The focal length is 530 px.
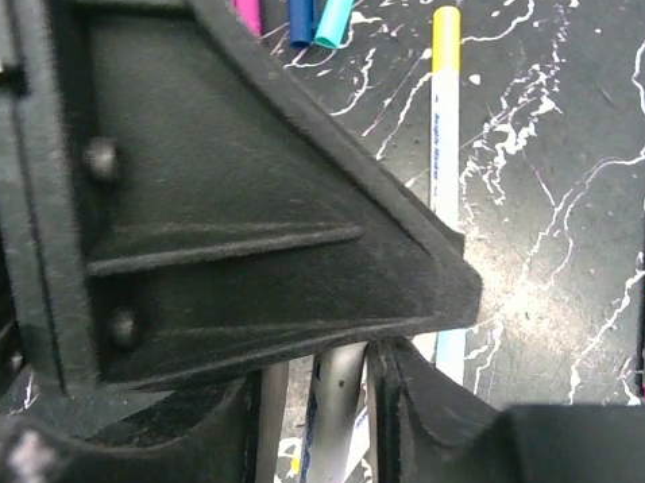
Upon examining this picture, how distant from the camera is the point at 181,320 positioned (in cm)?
9.8

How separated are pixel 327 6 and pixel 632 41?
0.488ft

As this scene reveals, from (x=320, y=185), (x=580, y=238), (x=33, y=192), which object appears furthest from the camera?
(x=580, y=238)

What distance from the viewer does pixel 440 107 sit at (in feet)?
0.827

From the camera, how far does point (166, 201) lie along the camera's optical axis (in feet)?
0.295

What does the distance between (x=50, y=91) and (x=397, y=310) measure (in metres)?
0.071

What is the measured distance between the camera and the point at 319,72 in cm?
27.0

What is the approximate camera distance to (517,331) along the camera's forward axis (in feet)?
0.826

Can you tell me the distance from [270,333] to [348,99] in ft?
0.619

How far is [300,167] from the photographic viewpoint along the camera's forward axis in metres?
0.094

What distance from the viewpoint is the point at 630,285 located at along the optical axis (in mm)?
246

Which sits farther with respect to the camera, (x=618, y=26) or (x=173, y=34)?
(x=618, y=26)

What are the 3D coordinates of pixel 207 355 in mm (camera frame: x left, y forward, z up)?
(21, 97, -21)

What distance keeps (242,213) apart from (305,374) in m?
0.184

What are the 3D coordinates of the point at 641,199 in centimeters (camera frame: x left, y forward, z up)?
(-15.4, 24.7, 2.1)

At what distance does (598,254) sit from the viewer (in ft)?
0.816

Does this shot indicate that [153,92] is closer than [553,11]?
Yes

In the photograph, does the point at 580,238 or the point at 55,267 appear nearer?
the point at 55,267

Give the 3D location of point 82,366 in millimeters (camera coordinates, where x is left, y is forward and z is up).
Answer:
(38, 86, -20)

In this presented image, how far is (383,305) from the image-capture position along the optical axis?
0.107m

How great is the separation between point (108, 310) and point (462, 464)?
6.5 centimetres

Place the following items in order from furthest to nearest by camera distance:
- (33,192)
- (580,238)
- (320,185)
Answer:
(580,238) → (320,185) → (33,192)
